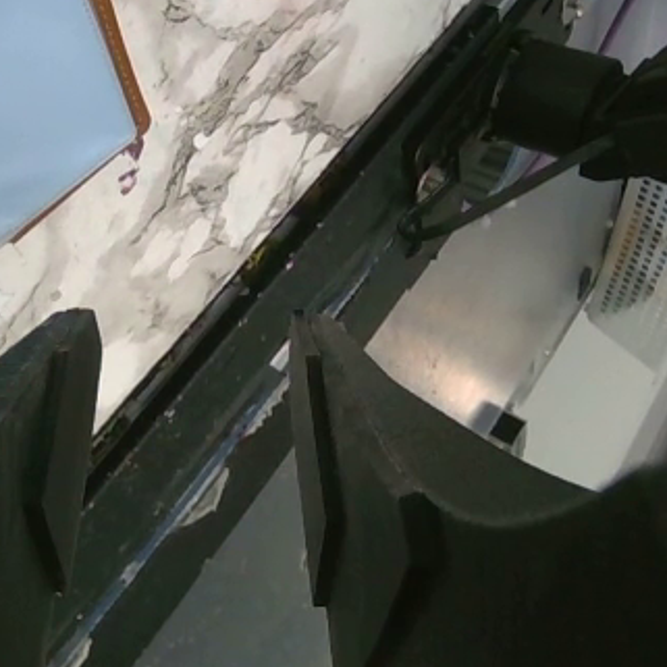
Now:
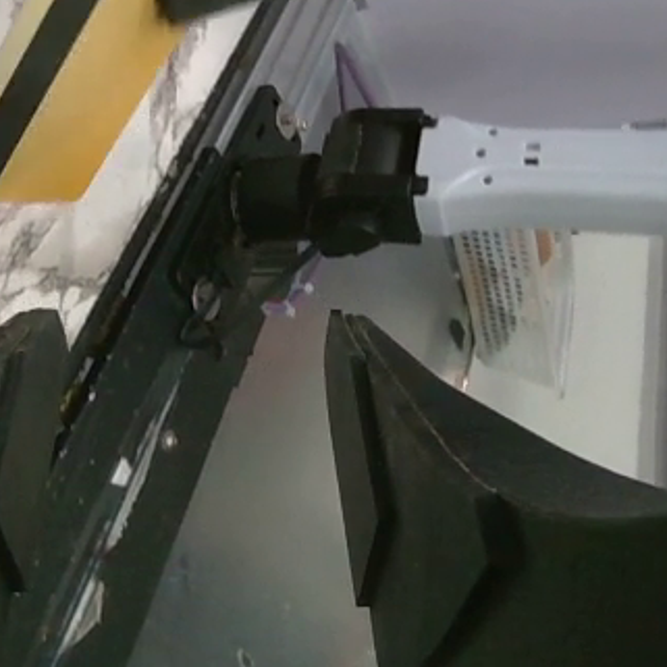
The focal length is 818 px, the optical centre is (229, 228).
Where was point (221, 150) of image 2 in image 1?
[501, 15]
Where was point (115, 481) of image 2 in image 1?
[274, 363]
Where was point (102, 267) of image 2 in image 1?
[355, 118]
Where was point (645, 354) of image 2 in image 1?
out of view
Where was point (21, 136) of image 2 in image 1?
moved
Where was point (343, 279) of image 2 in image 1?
[532, 199]
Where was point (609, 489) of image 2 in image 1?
on the gripper
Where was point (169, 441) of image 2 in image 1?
hidden
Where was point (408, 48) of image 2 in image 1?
out of view
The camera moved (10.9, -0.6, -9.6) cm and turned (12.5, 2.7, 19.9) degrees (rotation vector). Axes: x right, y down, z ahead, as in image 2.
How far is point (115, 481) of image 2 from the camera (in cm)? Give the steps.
Same point in image 1: (274, 363)
Lens distortion: small
With the camera's turn undone = (274, 363) rotated by (-12.5, -2.7, -19.9) degrees = (315, 533)
Shift in x = 315 - 115 = 200 px
Pixels from centre = 315 - 229 = 86 px
Depth = (focal length × move right - pixels from centre × move ahead) / shift = (818 × 10.9 - 86 × (-9.6)) / 200 = (8916.2 - (-825.6)) / 200 = 9741.8 / 200 = 48.7 cm
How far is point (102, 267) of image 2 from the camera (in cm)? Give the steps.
Same point in image 1: (355, 118)
Lens distortion: small
With the camera's turn undone = (355, 118) rotated by (-12.5, -2.7, -19.9) degrees = (302, 265)
Shift in x = 302 - 102 = 200 px
Pixels from centre = 302 - 229 = 73 px
Depth = (focal length × move right - pixels from centre × move ahead) / shift = (818 × 10.9 - 73 × (-9.6)) / 200 = (8916.2 - (-700.8)) / 200 = 9617 / 200 = 48.1 cm
